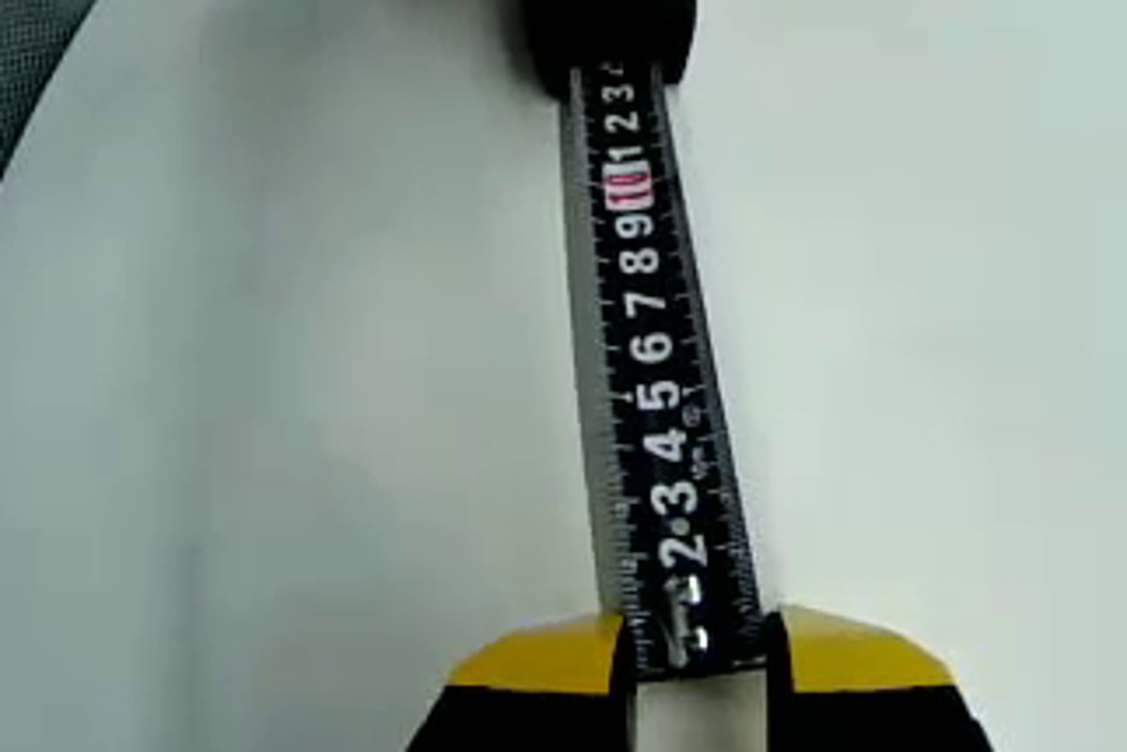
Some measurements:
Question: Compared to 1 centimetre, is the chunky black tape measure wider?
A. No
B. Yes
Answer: B

